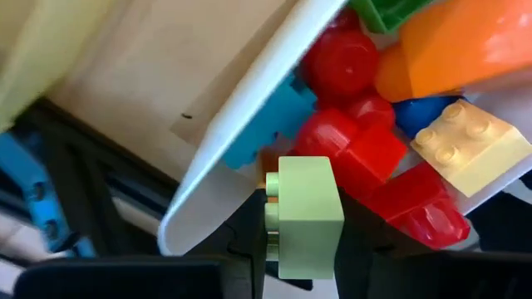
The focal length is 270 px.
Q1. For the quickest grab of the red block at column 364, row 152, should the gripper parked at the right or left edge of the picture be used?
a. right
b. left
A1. a

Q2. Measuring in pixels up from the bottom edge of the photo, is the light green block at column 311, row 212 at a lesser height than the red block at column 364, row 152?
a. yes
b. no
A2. a

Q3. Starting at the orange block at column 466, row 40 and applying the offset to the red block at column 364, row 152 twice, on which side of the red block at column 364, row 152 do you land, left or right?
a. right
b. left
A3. b

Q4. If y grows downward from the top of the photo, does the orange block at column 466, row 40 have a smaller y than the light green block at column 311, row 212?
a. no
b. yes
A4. b

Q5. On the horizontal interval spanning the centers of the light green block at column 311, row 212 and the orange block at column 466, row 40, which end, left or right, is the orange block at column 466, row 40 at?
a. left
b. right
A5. b

